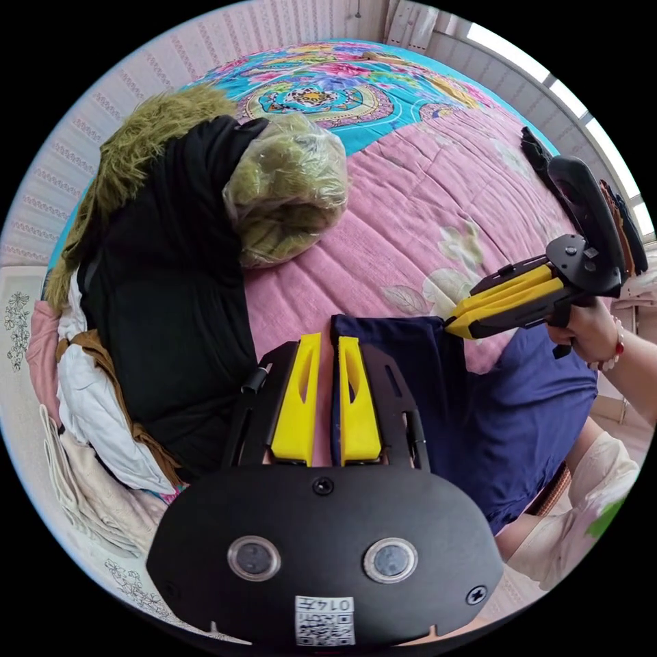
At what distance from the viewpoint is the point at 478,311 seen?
144 mm

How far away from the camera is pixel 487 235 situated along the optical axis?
19.3 centimetres

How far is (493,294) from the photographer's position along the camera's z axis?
0.14 meters

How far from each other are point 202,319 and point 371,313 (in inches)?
6.26

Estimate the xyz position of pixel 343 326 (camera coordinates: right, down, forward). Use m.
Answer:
(0.011, -0.009, 0.190)

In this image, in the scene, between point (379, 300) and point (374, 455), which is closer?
point (374, 455)

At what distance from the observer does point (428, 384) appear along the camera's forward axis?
0.19m

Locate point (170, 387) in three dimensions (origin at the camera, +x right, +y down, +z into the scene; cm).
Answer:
(-14.5, 4.7, 13.2)

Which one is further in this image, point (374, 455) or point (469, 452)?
point (469, 452)

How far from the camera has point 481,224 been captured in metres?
0.19

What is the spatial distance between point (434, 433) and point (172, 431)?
0.28m

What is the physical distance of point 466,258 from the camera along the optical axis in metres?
0.19

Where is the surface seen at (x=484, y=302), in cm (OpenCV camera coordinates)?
(14.0, -3.0, 14.3)

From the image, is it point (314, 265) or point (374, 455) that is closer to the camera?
point (374, 455)

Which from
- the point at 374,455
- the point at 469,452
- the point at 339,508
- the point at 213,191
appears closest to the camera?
the point at 339,508

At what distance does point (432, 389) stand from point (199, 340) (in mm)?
229

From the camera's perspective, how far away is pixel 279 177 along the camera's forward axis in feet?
0.36

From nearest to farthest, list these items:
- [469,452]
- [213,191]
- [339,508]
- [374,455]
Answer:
[339,508] < [374,455] < [213,191] < [469,452]

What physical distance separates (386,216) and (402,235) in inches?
1.19

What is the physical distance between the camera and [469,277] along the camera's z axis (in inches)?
7.59

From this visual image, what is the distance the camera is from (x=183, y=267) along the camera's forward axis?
5.70 inches

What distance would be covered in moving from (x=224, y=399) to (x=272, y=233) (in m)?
0.16

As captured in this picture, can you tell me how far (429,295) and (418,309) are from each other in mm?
22
